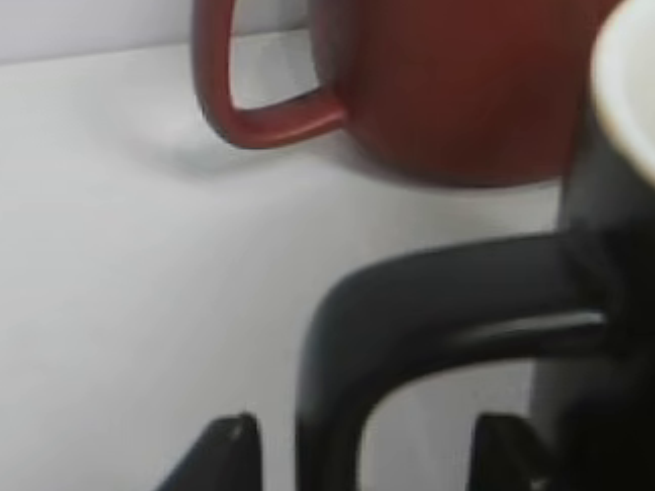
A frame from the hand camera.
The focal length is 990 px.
camera distance: the surface at <399, 233> less than the surface at <91, 417>?
No
Of the surface at <286, 182> and the surface at <257, 67>, is the latter farther from the camera?
Yes
Please compute the straight-line distance between the surface at <498, 433> and the surface at <277, 376>. Reply in plain English.
The direct distance between the surface at <498, 433> and the surface at <277, 376> works out to 79 mm.
